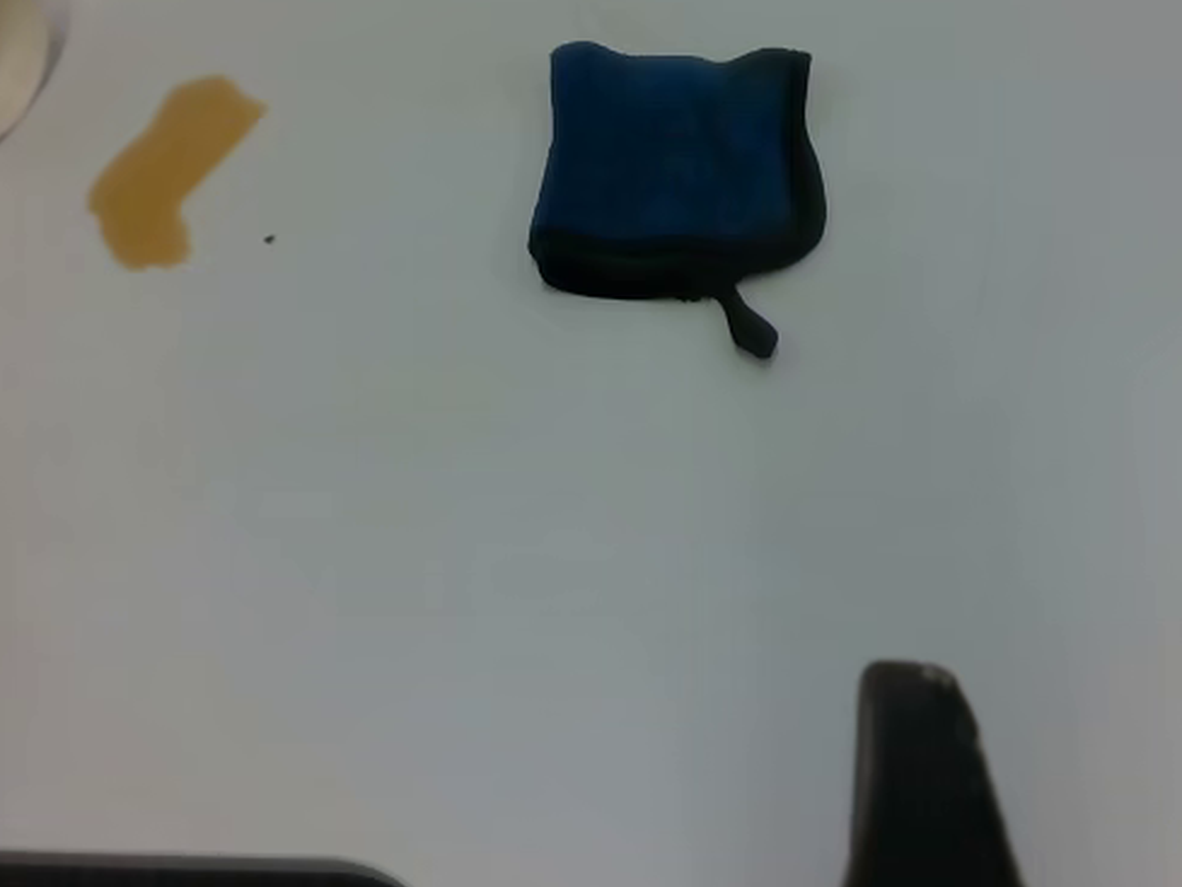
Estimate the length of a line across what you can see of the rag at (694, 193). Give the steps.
True span ≈ 11.3 cm
Edges: (543, 174), (824, 210)
Span in the image = √((824 - 543)² + (210 - 174)²) = 283 px
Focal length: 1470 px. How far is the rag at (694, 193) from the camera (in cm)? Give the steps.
Depth = focal length × true span / span in the image = 1470 × 11.3 / 283 = 58.7 cm
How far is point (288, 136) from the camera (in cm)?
62.5
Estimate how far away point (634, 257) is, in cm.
56.9
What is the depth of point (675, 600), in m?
0.501
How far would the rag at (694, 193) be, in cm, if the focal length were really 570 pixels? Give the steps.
Depth = focal length × true span / span in the image = 570 × 11.3 / 283 = 22.8 cm
